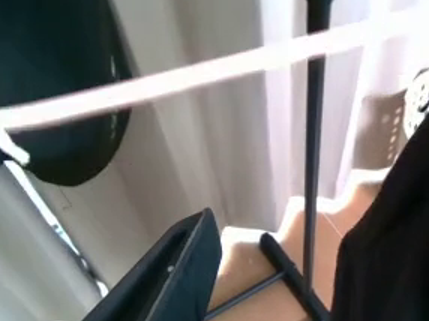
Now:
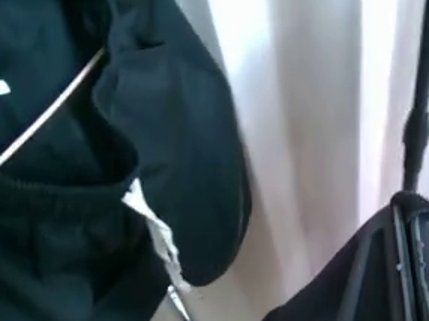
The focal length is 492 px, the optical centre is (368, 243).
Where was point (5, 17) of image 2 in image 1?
out of view
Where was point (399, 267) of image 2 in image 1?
moved
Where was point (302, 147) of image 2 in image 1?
[193, 33]
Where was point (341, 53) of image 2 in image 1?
out of view
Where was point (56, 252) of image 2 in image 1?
out of view
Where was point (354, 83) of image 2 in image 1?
out of view
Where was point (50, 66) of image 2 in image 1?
out of view
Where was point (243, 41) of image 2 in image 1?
out of view
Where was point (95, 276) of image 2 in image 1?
out of view
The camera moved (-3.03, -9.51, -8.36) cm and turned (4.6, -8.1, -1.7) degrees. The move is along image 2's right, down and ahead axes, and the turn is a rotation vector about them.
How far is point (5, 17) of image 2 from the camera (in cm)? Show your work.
In image 1: out of view, so can't triangulate
Estimated depth ≈ 38.1 cm
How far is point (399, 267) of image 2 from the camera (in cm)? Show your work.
In image 1: it moved, so can't triangulate
Estimated depth ≈ 10.9 cm
